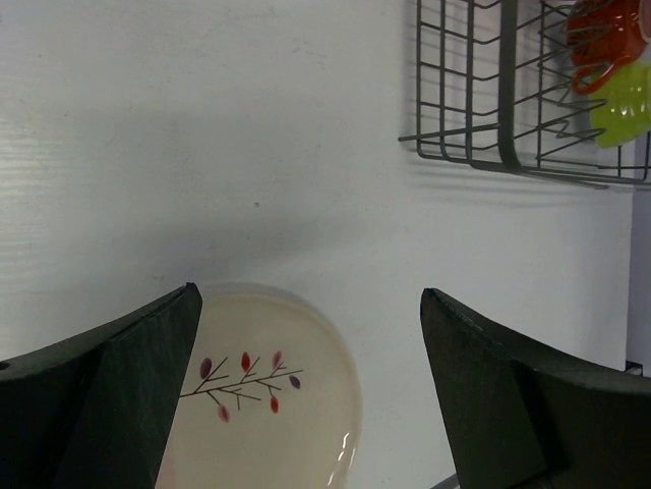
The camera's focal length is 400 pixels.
How far do the fingertips need to slide left or right to match up with the orange-red cup?
(A) left by 277 mm (B) right by 277 mm

B

How far do the fingertips need to slide left or right to match up with the rack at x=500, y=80?
(A) left by 110 mm (B) right by 110 mm

B

How far do the fingertips need to slide left or right to match up with the plate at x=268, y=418?
(A) left by 32 mm (B) right by 32 mm

A

how far do the fingers have to go forward to get to the rack
(A) 321 mm (B) 147 mm

B

How far forward until the jaws are level with the orange-red cup?
(A) 326 mm (B) 232 mm

A

